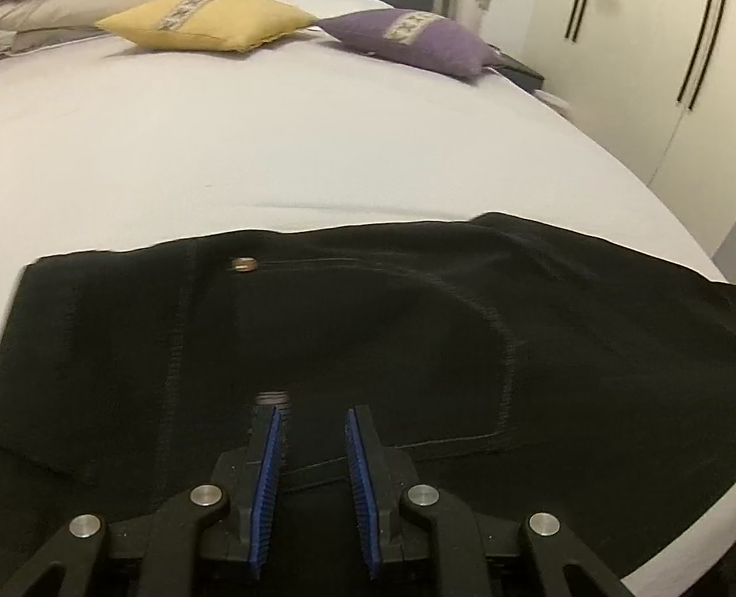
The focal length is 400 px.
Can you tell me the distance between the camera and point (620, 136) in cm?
172.9

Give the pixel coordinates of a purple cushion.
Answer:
(416,41)

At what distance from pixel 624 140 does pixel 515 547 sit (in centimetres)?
230.5

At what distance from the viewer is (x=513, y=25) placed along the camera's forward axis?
1.942 m

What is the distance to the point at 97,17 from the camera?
90.5 centimetres

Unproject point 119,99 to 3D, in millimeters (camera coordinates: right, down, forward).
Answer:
(-359, -311, 470)

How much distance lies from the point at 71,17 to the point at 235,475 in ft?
5.435

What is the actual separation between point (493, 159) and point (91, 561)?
57.2 cm

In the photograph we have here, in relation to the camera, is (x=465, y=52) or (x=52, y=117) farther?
(x=465, y=52)

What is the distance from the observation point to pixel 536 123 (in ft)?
2.495

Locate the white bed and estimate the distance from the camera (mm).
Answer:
(195, 158), 364 mm

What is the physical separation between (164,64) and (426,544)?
0.857m

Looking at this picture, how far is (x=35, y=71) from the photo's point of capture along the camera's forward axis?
2.039 ft

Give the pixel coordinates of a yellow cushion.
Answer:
(208, 22)

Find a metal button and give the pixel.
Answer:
(242, 266)

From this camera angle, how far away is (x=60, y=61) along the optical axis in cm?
67.4

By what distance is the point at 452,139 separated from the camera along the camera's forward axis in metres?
0.535

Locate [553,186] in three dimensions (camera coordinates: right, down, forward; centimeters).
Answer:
(26.4, -15.9, 51.2)

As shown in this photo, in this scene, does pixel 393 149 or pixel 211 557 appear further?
pixel 393 149

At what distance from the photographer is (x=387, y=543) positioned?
0.067 metres

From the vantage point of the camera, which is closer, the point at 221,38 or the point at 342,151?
the point at 342,151
